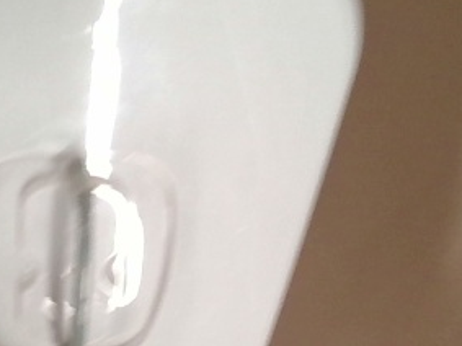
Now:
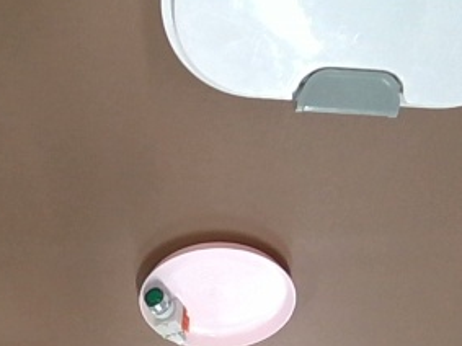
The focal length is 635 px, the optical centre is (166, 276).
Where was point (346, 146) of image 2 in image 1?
out of view
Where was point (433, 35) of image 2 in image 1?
out of view
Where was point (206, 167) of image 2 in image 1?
out of view
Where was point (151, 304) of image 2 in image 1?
out of view
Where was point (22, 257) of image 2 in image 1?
out of view
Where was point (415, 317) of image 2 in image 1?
out of view
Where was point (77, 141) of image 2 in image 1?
out of view
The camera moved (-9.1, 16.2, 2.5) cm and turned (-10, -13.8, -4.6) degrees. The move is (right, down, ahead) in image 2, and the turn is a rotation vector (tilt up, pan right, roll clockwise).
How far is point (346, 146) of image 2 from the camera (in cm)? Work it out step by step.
In image 1: out of view, so can't triangulate
Depth ≈ 60.4 cm
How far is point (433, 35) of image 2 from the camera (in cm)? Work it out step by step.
In image 1: out of view, so can't triangulate
Depth ≈ 36.4 cm
